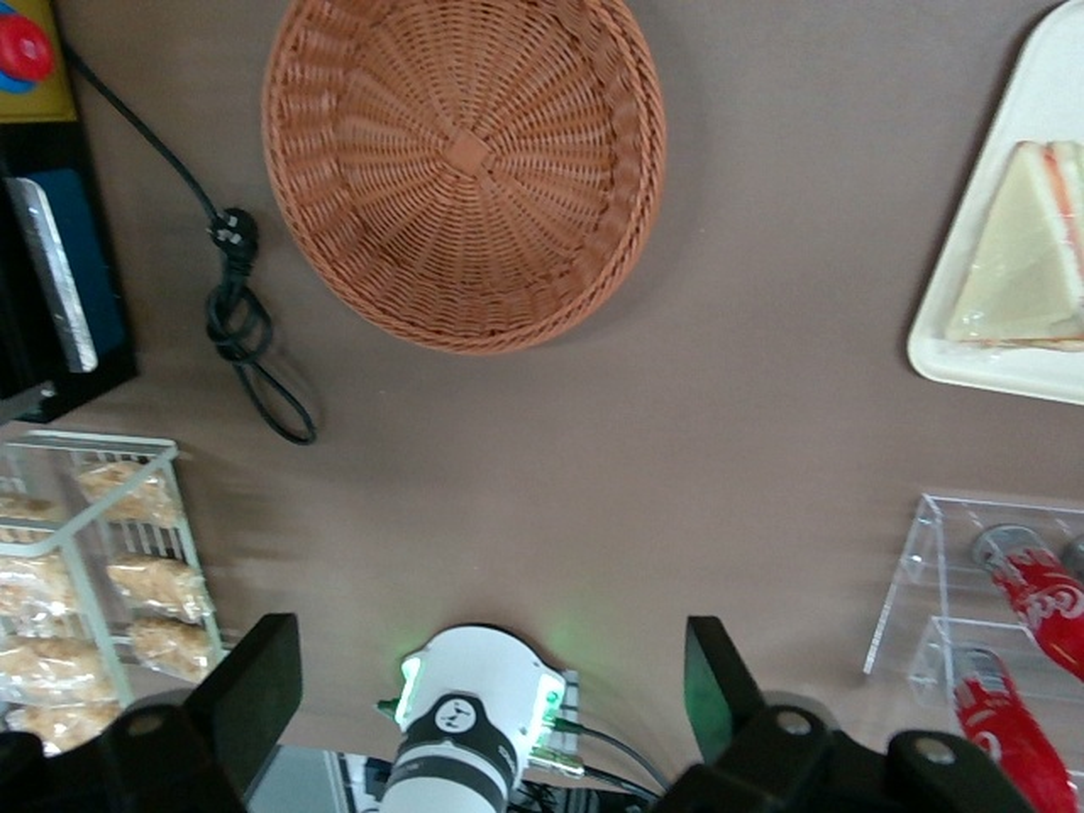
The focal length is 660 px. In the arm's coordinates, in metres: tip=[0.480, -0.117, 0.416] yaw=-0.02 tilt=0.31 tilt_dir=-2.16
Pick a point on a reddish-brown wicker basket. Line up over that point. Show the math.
Reddish-brown wicker basket: at (463, 161)
Going straight down, the gripper lands at: (607, 289)
Error right in the image ≈ -0.115 m
Error up in the image ≈ 0.087 m
Image right, in the arm's axes = (cos(yaw), sin(yaw)) = (cos(-0.02), sin(-0.02)) = (1.000, -0.020)
Image up, in the arm's axes = (-sin(yaw), cos(yaw)) = (0.020, 1.000)
Move = error right * image right + error up * image up = -0.115 * (1.000, -0.020) + 0.087 * (0.020, 1.000) = (-0.113, 0.089) m
Goal = tip + move = (0.480, -0.117) + (-0.113, 0.089) = (0.367, -0.028) m
Distance to move = sqrt((-0.113)^2 + 0.089^2) = 0.144 m
Lined up already (within 0.02 m)? 0.144 >= 0.02, so no
